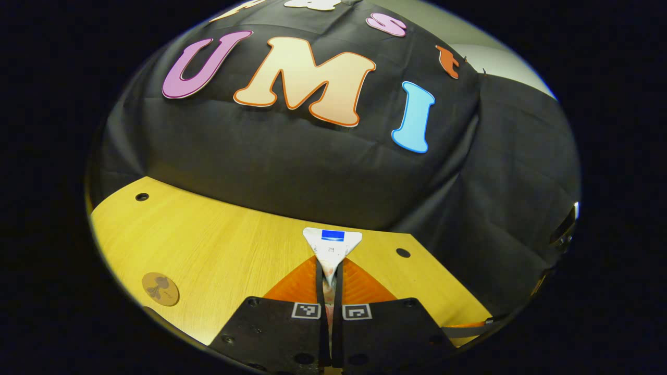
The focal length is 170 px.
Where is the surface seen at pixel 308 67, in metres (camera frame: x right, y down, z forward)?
(-0.067, -0.379, 0.330)

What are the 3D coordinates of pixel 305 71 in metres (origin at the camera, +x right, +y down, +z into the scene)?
(-0.077, -0.362, 0.334)

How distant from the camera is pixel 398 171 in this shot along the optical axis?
0.53 meters

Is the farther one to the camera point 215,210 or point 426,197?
point 426,197

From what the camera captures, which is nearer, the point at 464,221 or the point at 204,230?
the point at 204,230

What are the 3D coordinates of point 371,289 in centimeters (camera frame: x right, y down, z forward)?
(2.4, 7.2, 8.7)

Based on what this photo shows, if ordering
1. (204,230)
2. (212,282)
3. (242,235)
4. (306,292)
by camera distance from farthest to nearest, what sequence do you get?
(242,235) > (204,230) > (212,282) > (306,292)

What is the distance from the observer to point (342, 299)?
3.01 inches

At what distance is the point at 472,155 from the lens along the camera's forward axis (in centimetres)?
51.8

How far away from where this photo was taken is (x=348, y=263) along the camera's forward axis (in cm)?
12.4

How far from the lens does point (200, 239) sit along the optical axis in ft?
0.81

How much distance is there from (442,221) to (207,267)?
0.82 meters

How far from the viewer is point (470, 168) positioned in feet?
1.71

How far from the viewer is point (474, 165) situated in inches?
19.81

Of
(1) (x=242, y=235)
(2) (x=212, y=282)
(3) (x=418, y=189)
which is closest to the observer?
(2) (x=212, y=282)

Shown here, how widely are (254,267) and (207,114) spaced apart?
1.465 ft

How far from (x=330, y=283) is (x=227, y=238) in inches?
12.14

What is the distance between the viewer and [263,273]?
10.40 inches

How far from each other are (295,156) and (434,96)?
23.07 inches

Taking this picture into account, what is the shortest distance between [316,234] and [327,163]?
340 millimetres

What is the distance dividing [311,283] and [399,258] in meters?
0.39

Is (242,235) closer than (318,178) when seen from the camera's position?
Yes

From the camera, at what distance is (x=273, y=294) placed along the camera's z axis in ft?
0.25
